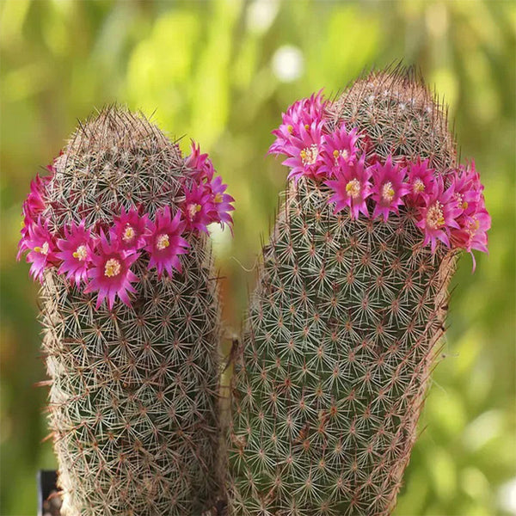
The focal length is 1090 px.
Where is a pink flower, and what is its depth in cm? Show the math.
Position in the image: (439, 214)
Opposite edges: (433, 252), (441, 176)
Size in the image = √((441 − 433)² + (252 − 176)²) = 76 px
True size ≈ 2.1 cm
Distance from the camera = focal length × true size ÷ size in the image = 1090 × 2.1 ÷ 76 = 30.1 cm
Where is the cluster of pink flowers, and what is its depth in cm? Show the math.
Position in the image: (383, 180)
Opposite edges: (274, 130), (486, 230)
Size in the image = √((486 − 274)² + (230 − 130)²) = 234 px
True size ≈ 6.6 cm
Distance from the camera = focal length × true size ÷ size in the image = 1090 × 6.6 ÷ 234 = 30.7 cm
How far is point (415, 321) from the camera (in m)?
0.31
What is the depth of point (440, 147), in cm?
31.9
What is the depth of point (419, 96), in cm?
32.6
